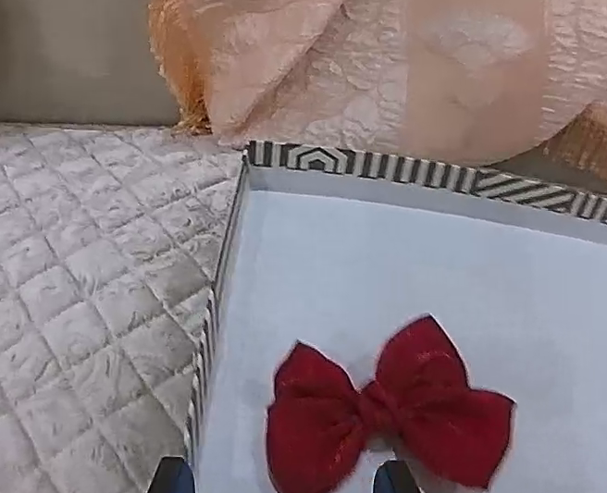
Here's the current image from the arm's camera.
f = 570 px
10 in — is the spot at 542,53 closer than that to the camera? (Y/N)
N
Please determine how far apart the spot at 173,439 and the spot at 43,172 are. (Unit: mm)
Approximately 242 mm
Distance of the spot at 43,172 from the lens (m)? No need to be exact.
Approximately 0.38 m
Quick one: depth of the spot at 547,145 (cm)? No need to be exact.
Approximately 40 cm
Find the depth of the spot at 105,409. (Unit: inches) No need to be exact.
Approximately 10 in
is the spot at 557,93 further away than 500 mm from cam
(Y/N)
N
